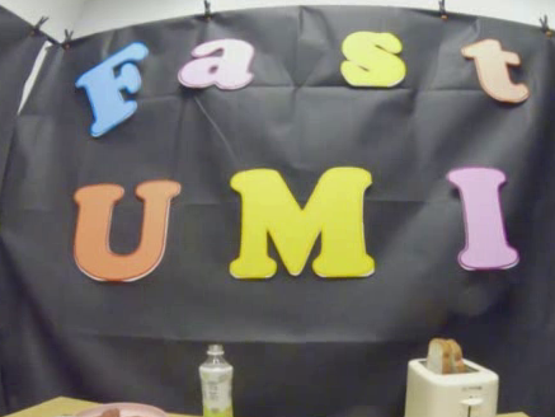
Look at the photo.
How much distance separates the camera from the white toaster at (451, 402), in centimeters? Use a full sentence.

In camera coordinates, the white toaster at (451, 402) has a depth of 52.5 cm.

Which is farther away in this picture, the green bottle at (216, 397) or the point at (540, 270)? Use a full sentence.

Between the green bottle at (216, 397) and the point at (540, 270), the greater distance from the camera belongs to the point at (540, 270).

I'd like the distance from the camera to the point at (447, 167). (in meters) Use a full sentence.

The camera is separated from the point at (447, 167) by 0.981 m.

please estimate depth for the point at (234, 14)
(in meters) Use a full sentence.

The z-distance from the camera to the point at (234, 14) is 1.213 m.

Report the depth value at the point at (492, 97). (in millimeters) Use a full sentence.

Measured from the camera, the point at (492, 97) is 1006 mm away.

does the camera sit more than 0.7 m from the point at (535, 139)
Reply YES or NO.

YES.

